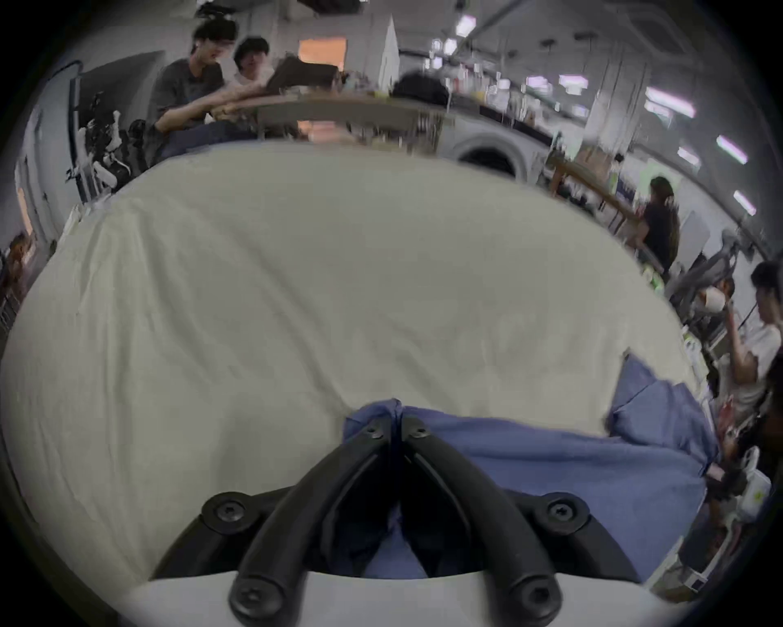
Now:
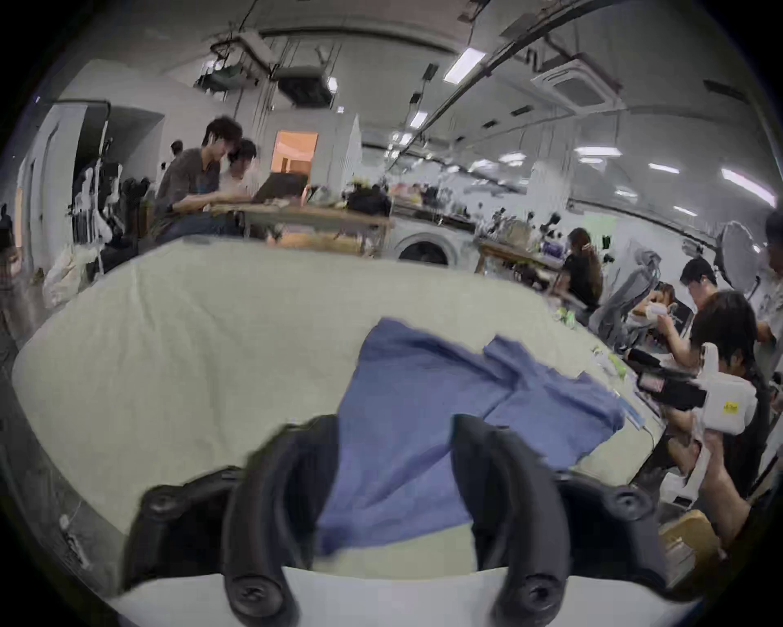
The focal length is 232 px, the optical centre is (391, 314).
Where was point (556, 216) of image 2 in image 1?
[619, 155]
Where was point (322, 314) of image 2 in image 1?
[355, 229]
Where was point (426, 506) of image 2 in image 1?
out of view
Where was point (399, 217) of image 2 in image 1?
[460, 111]
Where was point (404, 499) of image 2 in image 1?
out of view
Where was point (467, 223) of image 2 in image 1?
[542, 133]
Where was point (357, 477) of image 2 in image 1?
out of view
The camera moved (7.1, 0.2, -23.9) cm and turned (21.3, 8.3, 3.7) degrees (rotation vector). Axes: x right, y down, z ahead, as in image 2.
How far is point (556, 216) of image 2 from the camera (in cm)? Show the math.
Same point in image 1: (619, 155)
Lens distortion: too large to triangulate
Depth by eye ≈ 343.7 cm
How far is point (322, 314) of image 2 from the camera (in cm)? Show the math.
Same point in image 1: (355, 229)
Lens distortion: small
With the camera's turn undone = (355, 229) rotated by (-21.3, -8.3, -3.7) degrees = (320, 321)
Parallax in y = 321 − 314 = 7 px, too small to triangulate
Depth by eye ≈ 49.8 cm
